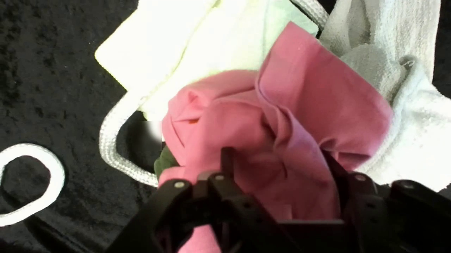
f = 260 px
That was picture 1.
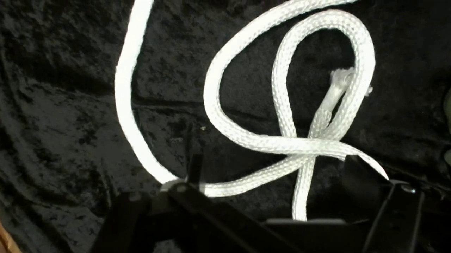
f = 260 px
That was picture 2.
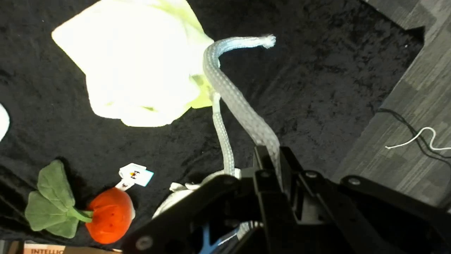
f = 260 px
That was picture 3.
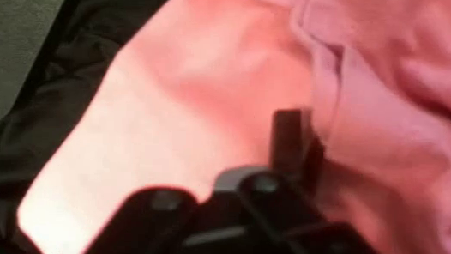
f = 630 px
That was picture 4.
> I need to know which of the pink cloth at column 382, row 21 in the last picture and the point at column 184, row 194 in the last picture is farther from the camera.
The pink cloth at column 382, row 21 in the last picture, by depth.
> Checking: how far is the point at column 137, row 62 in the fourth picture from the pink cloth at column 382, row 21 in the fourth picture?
It comes to 76 mm.
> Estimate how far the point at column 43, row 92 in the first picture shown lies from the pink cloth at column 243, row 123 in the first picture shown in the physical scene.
My estimate is 245 mm.
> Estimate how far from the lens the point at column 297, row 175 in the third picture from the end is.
Around 248 mm.
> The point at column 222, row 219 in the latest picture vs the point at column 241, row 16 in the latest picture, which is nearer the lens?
The nearer one is the point at column 222, row 219 in the latest picture.
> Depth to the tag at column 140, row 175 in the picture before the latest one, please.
457 mm or so.
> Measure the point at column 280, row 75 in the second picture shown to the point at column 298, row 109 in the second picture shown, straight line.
Roughly 36 mm in a straight line.
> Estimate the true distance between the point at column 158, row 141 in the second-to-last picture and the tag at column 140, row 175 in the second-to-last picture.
About 74 mm.
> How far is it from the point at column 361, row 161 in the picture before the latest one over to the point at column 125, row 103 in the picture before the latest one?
1657 mm
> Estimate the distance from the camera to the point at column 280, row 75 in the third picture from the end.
Maybe 229 mm.
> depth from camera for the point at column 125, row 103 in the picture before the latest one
Approximately 328 mm.
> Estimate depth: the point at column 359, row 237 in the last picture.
I'd estimate 100 mm.
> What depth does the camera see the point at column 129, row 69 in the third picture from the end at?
The camera is 230 mm from the point at column 129, row 69 in the third picture from the end.
